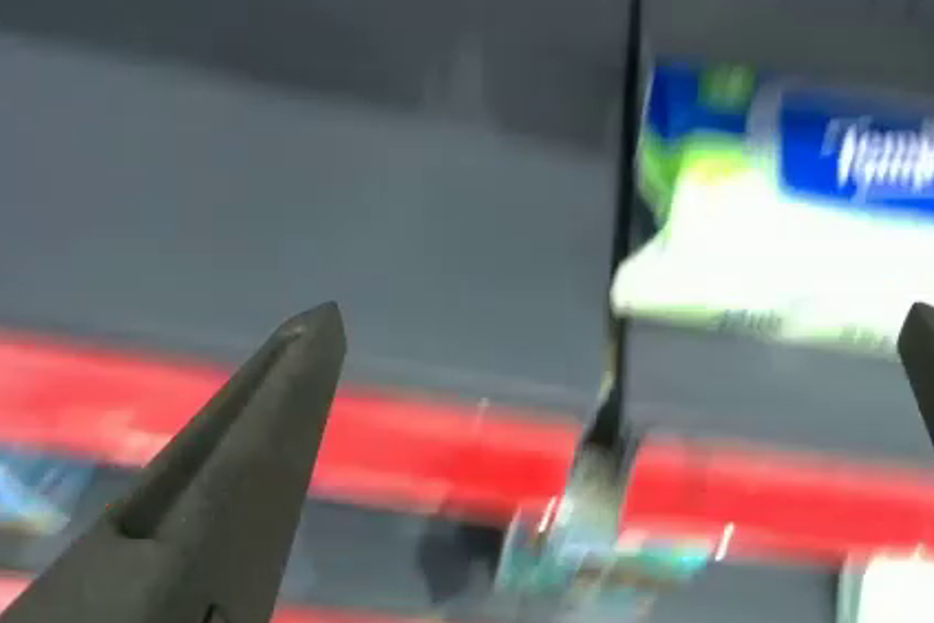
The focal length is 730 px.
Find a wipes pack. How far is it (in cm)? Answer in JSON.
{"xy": [875, 219], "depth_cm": 26.3}
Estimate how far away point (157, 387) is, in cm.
25.1
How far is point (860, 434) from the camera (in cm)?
27.1
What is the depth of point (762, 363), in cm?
28.0
